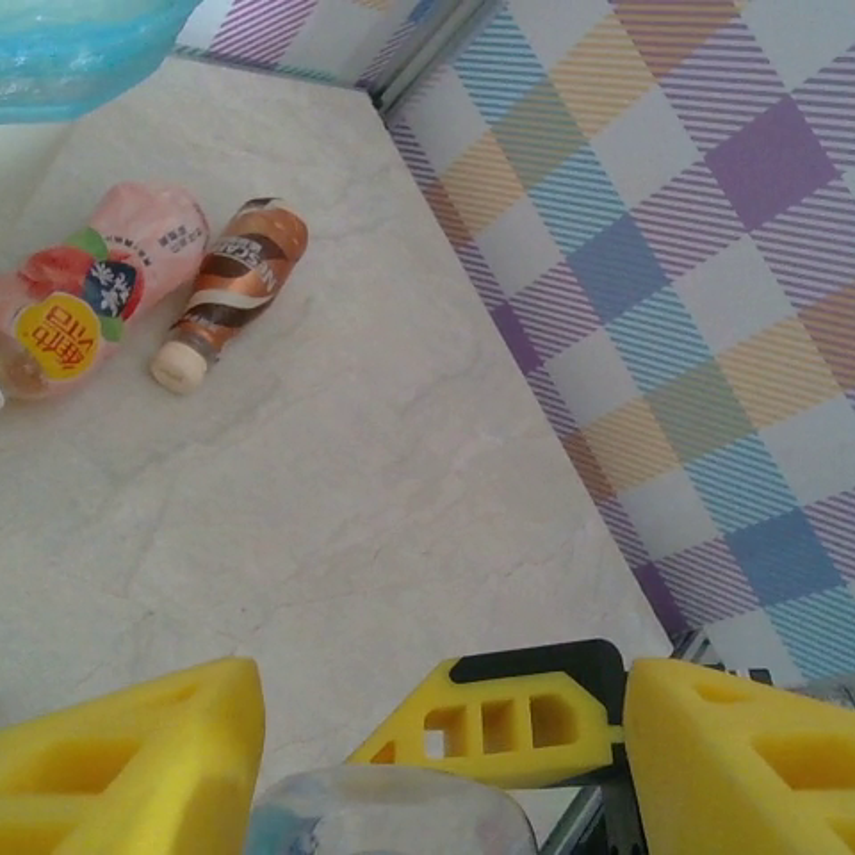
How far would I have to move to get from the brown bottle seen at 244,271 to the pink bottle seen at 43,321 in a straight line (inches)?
I get 5.9 inches.
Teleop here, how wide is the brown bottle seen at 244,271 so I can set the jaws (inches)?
Around 1.8 inches, I'd say.
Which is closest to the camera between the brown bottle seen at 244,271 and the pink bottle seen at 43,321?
The pink bottle sits closer.
